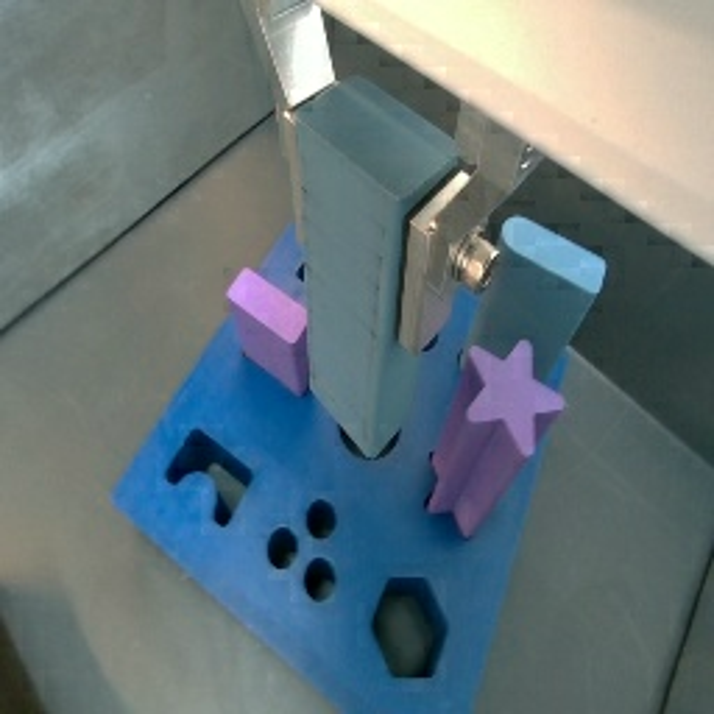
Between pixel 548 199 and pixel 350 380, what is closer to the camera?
pixel 350 380

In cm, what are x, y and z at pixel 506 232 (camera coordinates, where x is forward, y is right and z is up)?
(22.7, 8.2, 4.9)

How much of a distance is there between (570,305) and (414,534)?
0.435 feet

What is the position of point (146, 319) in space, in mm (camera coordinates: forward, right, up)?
(385, -179, 25)

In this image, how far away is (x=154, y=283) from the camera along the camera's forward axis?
15.76 inches

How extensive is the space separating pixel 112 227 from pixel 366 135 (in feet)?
1.245

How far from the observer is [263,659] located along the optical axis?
282mm

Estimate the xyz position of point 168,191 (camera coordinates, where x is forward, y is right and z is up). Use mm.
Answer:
(441, -183, 127)

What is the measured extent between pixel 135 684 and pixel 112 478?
11.1cm

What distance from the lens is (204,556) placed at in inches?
10.19

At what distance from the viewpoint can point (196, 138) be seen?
17.80 inches

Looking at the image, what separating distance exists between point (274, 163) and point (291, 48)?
0.359m

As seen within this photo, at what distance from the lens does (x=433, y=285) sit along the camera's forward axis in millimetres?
117

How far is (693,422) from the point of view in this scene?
1.089 ft

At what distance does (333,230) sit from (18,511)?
32.5 cm

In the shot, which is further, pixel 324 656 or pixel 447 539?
pixel 447 539

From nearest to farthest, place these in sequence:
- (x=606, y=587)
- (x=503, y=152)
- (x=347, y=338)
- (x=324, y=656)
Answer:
(x=503, y=152) < (x=347, y=338) < (x=324, y=656) < (x=606, y=587)

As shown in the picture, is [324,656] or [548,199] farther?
[548,199]

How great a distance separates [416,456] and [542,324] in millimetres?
99

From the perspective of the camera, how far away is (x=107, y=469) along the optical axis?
13.02 inches

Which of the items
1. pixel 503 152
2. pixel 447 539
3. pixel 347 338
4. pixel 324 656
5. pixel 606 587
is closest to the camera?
pixel 503 152

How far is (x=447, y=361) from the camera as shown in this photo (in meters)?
0.314

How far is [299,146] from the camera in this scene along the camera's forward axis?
12.5 centimetres
